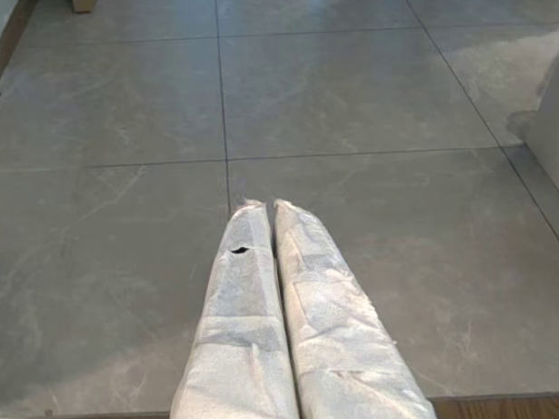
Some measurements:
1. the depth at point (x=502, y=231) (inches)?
45.8 inches
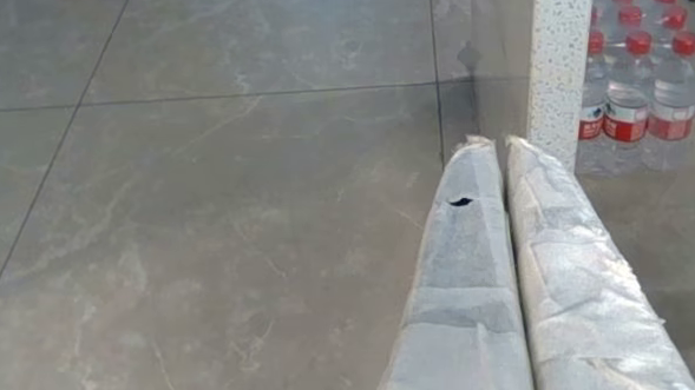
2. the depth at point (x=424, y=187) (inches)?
43.5 inches
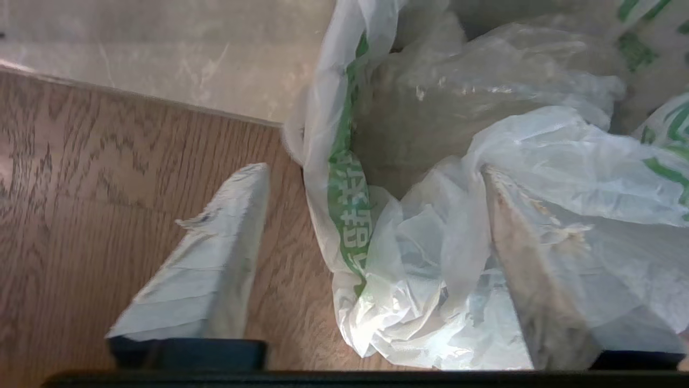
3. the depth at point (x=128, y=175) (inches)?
15.9 inches
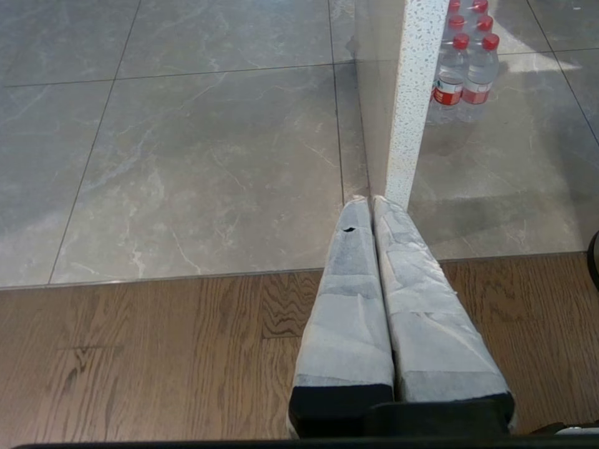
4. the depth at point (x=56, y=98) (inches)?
45.4 inches
